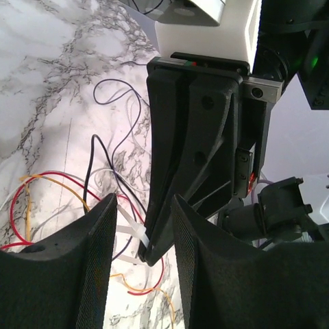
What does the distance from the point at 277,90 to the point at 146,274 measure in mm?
256

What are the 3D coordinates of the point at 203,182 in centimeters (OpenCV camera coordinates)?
(2.6, 1.2, 18.5)

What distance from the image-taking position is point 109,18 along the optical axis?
47.4cm

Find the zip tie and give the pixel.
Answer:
[136, 230]

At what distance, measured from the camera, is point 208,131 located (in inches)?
5.88

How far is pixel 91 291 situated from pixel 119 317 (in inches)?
8.61

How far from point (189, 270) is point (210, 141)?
0.267 ft

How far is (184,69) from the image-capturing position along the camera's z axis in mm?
151

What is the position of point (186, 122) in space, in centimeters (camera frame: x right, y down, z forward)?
(1.3, -2.5, 16.3)

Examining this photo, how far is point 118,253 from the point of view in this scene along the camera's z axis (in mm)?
297

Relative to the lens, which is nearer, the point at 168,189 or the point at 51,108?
the point at 168,189

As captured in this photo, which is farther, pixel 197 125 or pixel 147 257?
pixel 147 257

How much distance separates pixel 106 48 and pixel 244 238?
390 millimetres

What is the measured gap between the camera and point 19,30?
0.307 metres

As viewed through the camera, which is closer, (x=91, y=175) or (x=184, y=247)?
(x=184, y=247)

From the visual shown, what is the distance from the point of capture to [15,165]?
0.243m

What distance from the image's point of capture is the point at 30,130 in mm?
270

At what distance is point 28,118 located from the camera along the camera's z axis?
272 mm
